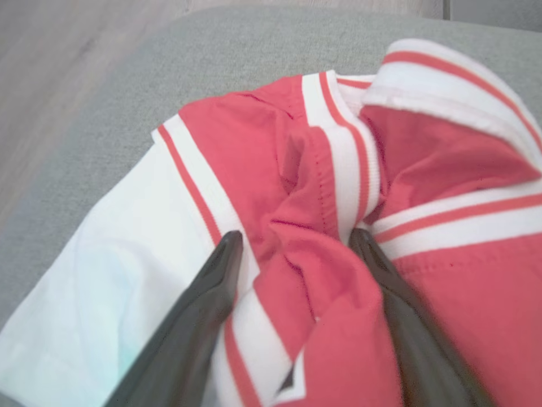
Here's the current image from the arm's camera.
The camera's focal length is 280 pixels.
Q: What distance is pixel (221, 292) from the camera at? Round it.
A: Pixel (221, 292) sits about 8 centimetres away.
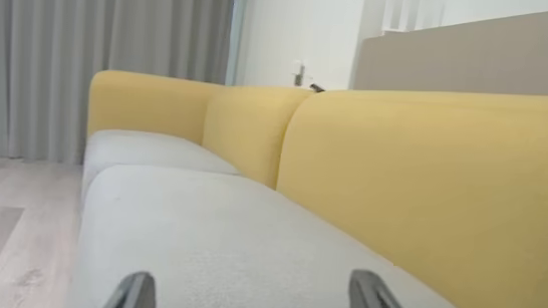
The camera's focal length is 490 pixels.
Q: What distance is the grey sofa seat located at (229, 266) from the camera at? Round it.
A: The grey sofa seat located at (229, 266) sits about 68 centimetres away.
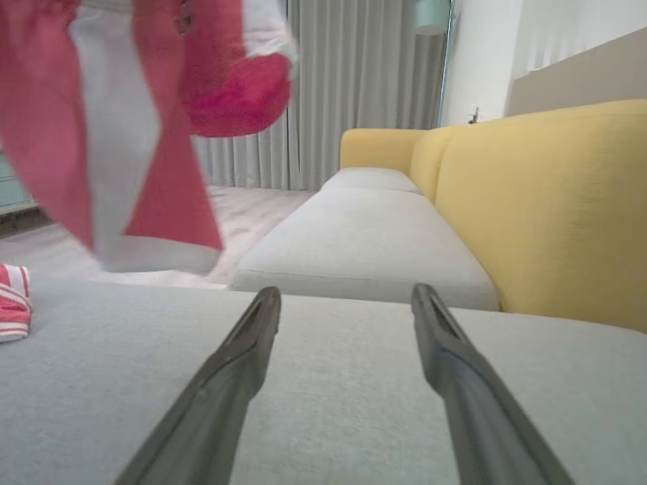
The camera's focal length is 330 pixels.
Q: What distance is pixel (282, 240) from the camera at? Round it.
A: Pixel (282, 240) sits about 79 centimetres away.
